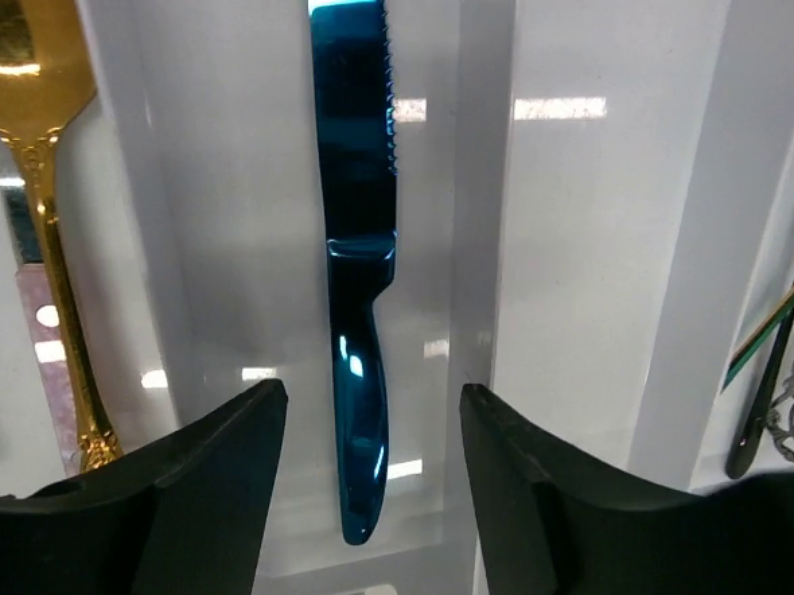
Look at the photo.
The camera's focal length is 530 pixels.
Operator: How far does the hand have to reach forward to get level with the white tray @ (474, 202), in metres? No need to be exact.
Robot: 0.04
Operator: How far do I need to slide sideways to line up with the white tray, in metres? No need to be exact. Positive means right.
Robot: 0.03
Operator: Fingers closer to the gold spoon or the blue knife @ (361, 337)?
Robot: blue knife
